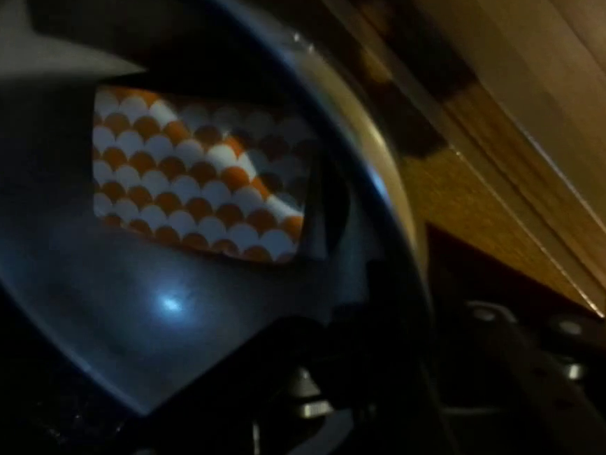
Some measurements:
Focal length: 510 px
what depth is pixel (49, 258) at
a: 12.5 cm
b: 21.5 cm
b
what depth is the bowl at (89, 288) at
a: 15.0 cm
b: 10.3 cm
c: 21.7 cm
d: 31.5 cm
c
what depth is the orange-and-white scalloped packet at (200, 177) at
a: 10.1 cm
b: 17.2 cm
b
